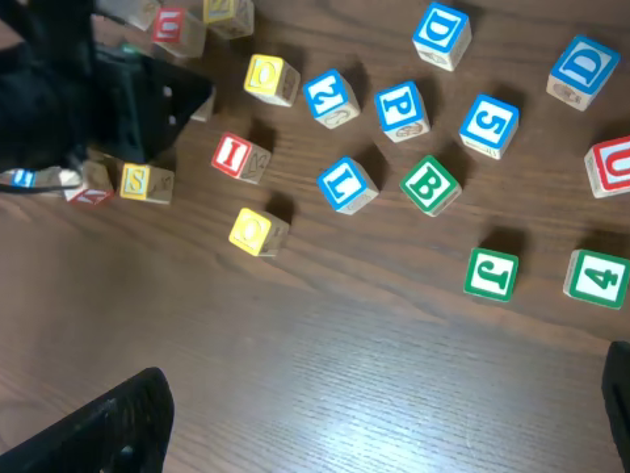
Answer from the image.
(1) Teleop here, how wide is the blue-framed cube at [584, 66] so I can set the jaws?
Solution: Roughly 3.2 cm
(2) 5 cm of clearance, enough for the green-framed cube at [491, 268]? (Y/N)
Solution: Y
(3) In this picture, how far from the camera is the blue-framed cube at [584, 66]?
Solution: Roughly 26.4 cm
